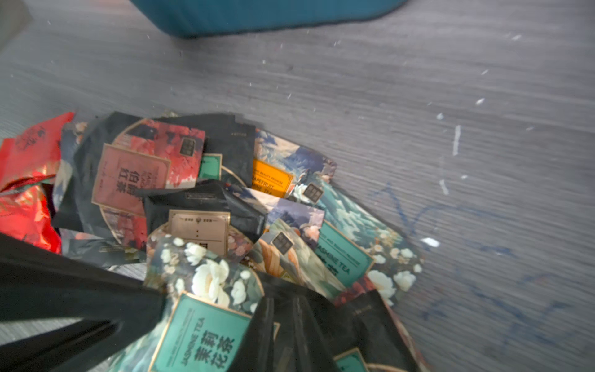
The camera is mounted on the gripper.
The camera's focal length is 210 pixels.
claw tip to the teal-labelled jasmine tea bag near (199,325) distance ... 40 mm
